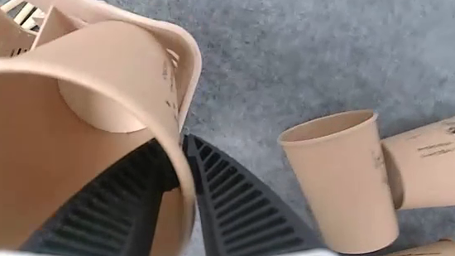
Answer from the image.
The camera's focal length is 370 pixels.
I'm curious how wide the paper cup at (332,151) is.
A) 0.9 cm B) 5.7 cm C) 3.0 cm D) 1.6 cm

B

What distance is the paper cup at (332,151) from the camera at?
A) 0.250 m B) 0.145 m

A

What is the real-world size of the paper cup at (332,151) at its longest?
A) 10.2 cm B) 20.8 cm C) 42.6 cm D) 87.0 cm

A

